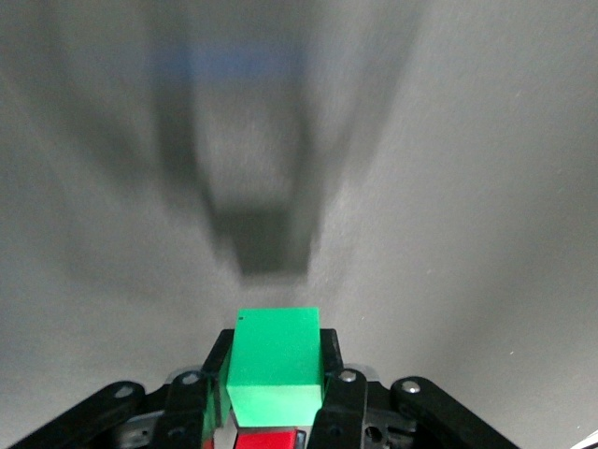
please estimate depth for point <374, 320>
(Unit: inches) 8.6 in
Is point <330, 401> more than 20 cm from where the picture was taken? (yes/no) No
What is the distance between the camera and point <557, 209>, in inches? 6.8 in
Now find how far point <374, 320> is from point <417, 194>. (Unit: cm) 8.9 cm
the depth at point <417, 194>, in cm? 16.5 cm
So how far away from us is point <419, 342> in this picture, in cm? 23.4 cm
